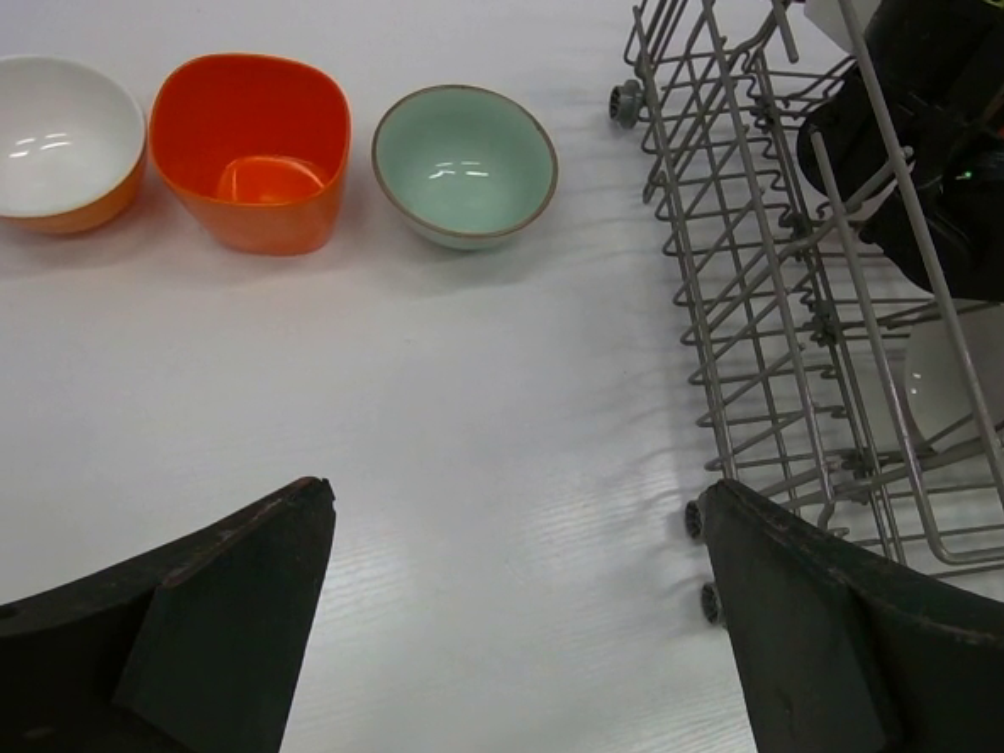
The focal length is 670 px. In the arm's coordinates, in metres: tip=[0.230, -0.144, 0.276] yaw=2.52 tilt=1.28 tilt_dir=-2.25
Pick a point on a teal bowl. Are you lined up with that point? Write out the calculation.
Teal bowl: at (465, 160)
Spot straight below the gripper: (454, 609)
Error right in the picture ~ -0.009 m
Error up in the picture ~ 0.299 m
Picture right, in the arm's axes = (cos(yaw), sin(yaw)) = (cos(2.52), sin(2.52)) = (-0.813, 0.582)
Picture up, in the arm's axes = (-sin(yaw), cos(yaw)) = (-0.582, -0.813)
Move = error right * picture right + error up * picture up = -0.009 * (-0.813, 0.582) + 0.299 * (-0.582, -0.813) = (-0.167, -0.248) m
Target = tip + move = (0.230, -0.144) + (-0.167, -0.248) = (0.063, -0.392) m
Distance to move = sqrt((-0.167)**2 + (-0.248)**2) = 0.299 m
Lined up (within 0.02 m)? 0.299 >= 0.02, so no
